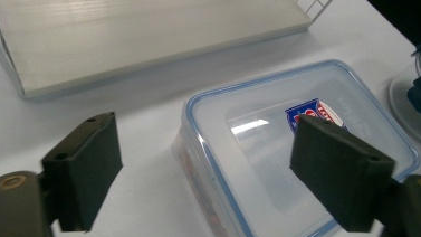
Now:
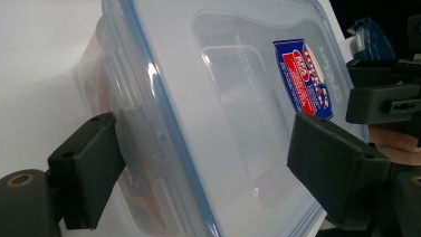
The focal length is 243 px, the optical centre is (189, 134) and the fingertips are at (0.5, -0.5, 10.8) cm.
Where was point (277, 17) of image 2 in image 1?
[292, 91]
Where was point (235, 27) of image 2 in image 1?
[253, 110]
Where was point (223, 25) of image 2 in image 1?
[245, 111]
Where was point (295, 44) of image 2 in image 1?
[308, 105]
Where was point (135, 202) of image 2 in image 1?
[211, 220]
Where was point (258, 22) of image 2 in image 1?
[275, 102]
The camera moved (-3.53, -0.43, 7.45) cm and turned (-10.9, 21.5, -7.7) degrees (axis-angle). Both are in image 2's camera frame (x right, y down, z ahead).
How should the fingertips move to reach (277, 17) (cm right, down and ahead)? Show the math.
Same point in image 1: (292, 91)
Lens distortion: small
With the camera's turn undone = (292, 91) rotated by (10.9, -21.5, 7.7) degrees = (205, 55)
Parallax in x = 205 - 277 = -72 px
Pixels from centre = 205 - 189 = 16 px
Depth = (focal length * move right - pixels from centre * move ahead) / parallax = (243 * (-3.53) - 16 * 7.45) / (-72) = (-857.79 - 119.2) / (-72) = -976.99 / (-72) = 13.6 cm
Right of the camera = (x - centre x) * depth / focal length = (277 - 189) * 13.6 / 243 = 4.9 cm
Down from the camera = (y - centre y) * depth / focal length = (17 - 134) * 13.6 / 243 = -6.5 cm
Offset = (right, down, depth) - fingertips = (4.9, -6.5, 13.6) - (0.5, -0.5, 10.8) = (4.4, -6.0, 2.8) cm
Between the fingers? no
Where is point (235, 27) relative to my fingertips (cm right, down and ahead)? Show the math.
Same point in image 1: (253, 110)
Lens distortion: small
With the camera's turn undone = (253, 110) rotated by (10.9, -21.5, 7.7) degrees = (167, 66)
Parallax in x = 167 - 235 = -68 px
Pixels from centre = 167 - 189 = -22 px
Depth = (focal length * move right - pixels from centre * move ahead) / parallax = (243 * (-3.53) - (-22) * 7.45) / (-68) = (-857.79 - (-163.9)) / (-68) = -693.89 / (-68) = 10.2 cm
Right of the camera = (x - centre x) * depth / focal length = (235 - 189) * 10.2 / 243 = 1.9 cm
Down from the camera = (y - centre y) * depth / focal length = (27 - 134) * 10.2 / 243 = -4.5 cm
Offset = (right, down, depth) - fingertips = (1.9, -4.5, 10.2) - (0.5, -0.5, 10.8) = (1.4, -4.0, -0.6) cm
Between the fingers? no
